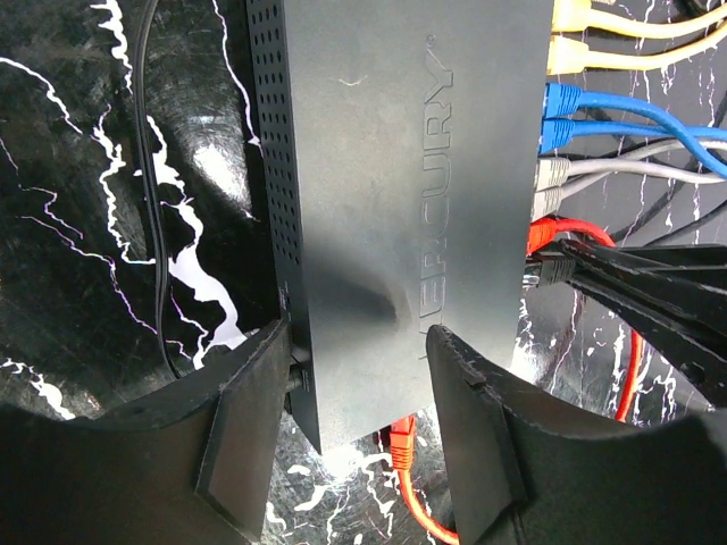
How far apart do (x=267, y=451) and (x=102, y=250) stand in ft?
0.234

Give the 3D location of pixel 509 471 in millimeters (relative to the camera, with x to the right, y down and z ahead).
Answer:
(22, 30, 67)

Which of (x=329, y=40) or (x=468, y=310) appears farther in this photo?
(x=468, y=310)

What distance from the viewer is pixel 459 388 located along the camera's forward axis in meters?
0.101

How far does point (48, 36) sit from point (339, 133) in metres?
0.071

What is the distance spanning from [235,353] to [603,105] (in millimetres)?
190

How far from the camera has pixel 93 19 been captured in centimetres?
10.5

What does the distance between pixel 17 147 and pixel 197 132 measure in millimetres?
42

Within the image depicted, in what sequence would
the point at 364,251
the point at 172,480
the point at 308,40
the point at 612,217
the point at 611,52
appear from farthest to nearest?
the point at 612,217 > the point at 611,52 > the point at 364,251 > the point at 308,40 > the point at 172,480

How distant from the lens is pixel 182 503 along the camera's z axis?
0.065 meters

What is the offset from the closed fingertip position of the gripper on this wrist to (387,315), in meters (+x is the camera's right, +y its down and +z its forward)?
(0.010, -0.006, 0.002)

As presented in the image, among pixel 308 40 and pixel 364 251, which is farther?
pixel 364 251

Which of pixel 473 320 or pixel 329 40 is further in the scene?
pixel 473 320

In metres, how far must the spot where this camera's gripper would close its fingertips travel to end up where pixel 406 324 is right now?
0.018

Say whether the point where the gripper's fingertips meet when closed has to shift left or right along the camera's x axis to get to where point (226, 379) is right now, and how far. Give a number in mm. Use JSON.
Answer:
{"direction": "left", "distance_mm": 27}

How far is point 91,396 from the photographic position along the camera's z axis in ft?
0.433

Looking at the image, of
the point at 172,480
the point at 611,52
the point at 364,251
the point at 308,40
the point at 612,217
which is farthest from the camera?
the point at 612,217

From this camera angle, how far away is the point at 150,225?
0.413 feet

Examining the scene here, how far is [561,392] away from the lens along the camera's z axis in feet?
0.956

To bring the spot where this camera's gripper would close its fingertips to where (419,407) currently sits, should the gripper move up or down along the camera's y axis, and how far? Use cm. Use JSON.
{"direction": "down", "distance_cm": 3.2}

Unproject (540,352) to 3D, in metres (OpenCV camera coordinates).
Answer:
(0.103, 0.045, 0.261)

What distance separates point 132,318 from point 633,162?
0.833ft

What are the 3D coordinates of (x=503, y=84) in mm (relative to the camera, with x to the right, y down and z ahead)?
(47, -65, 148)

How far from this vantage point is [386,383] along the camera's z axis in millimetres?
161

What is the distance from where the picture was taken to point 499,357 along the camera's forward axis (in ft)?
0.636

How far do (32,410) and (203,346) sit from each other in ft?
0.160

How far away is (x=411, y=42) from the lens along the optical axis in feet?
0.409
